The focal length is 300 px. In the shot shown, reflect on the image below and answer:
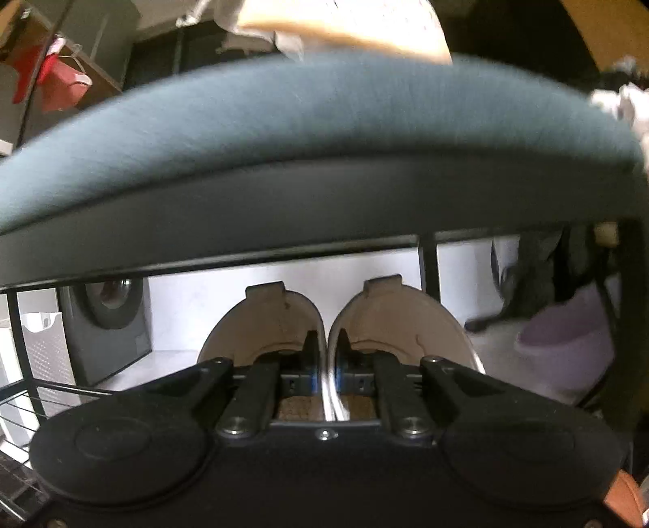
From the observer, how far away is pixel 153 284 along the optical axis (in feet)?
4.77

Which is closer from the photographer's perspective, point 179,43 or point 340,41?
point 340,41

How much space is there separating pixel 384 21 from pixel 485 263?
1.46 meters

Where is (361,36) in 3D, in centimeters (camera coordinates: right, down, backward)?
(4.4, -29.0, -29.5)

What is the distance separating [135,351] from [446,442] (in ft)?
5.36

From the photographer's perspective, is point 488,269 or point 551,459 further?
point 488,269

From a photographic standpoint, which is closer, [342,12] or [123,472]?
[123,472]

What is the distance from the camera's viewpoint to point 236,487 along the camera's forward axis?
0.128 ft

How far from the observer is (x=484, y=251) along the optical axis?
148.1 cm

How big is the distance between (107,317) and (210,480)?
1.43 m

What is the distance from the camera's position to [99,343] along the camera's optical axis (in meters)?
1.01

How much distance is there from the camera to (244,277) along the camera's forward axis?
4.860 feet

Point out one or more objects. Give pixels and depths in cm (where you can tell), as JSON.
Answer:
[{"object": "speaker", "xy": [110, 325], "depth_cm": 108.6}, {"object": "lilac bowl", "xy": [564, 345], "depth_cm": 52.5}, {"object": "white bin", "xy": [41, 345]}]

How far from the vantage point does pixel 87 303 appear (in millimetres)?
971

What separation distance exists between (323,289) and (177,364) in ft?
2.62

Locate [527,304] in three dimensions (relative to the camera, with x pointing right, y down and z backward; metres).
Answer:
(0.897, 0.160, -1.126)

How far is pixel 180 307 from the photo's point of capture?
57.70 inches

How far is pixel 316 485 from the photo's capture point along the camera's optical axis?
0.04 meters
